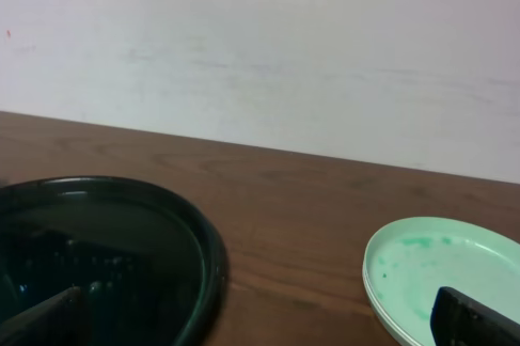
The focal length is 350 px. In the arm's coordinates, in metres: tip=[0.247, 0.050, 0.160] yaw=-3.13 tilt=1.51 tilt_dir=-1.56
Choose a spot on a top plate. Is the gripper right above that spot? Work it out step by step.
Top plate: pixel (427, 252)
Where the gripper would land: below the image
Error right in the image ~ 0.181 m
Error up in the image ~ 0.224 m
Image right, in the arm's axes = (cos(yaw), sin(yaw)) = (cos(-3.13), sin(-3.13)) = (-1.000, -0.012)
Image up, in the arm's axes = (-sin(yaw), cos(yaw)) = (0.012, -1.000)
Move = error right * image right + error up * image up = 0.181 * (-1.000, -0.012) + 0.224 * (0.012, -1.000) = (-0.178, -0.226) m
Goal = tip + move = (0.247, 0.050) + (-0.178, -0.226) = (0.069, -0.176) m
Distance to move = sqrt((-0.178)**2 + (-0.226)**2) = 0.288 m
Lined up (within 0.02 m)? 0.288 >= 0.02, so no
